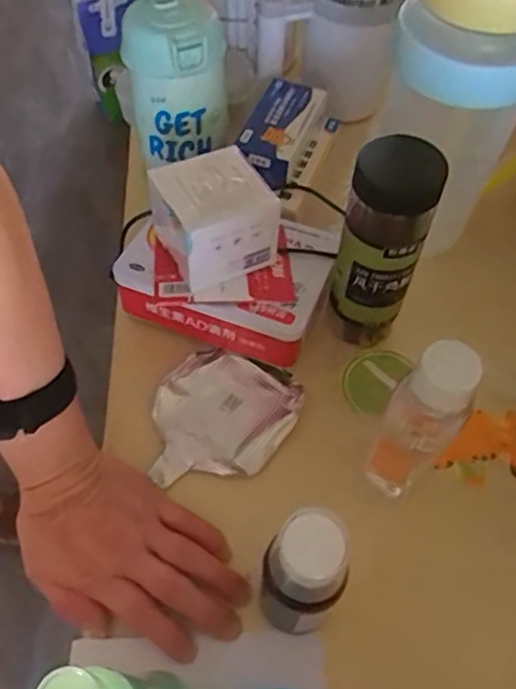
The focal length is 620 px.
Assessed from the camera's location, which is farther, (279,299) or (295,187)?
(295,187)

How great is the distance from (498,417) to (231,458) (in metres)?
0.193

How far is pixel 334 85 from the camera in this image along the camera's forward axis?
572mm

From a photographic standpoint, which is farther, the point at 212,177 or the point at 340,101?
the point at 340,101

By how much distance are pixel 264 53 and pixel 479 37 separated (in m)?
0.264

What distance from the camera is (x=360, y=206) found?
0.375 metres

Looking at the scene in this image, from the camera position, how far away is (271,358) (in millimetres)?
452

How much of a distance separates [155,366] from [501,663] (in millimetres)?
314

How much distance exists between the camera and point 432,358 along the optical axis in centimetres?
30.7

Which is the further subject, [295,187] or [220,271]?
[295,187]

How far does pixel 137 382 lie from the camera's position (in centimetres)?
49.2

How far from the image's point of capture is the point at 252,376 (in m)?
0.459

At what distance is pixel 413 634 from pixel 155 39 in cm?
45.1

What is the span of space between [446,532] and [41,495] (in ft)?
0.867

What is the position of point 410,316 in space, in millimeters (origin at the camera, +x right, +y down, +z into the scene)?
(128, -24, 526)

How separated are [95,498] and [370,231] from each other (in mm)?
235

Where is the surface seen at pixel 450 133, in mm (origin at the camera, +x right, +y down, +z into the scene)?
(130, -143, 423)

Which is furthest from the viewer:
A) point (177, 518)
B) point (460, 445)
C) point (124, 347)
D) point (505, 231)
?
point (505, 231)

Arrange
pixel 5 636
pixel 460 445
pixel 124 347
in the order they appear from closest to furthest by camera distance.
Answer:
pixel 460 445 < pixel 124 347 < pixel 5 636

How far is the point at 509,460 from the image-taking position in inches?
16.91

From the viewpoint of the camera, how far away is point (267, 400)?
1.469ft

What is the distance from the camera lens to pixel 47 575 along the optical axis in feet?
1.204

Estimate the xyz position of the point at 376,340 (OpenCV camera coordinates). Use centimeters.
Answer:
(9.1, -0.3, 47.9)
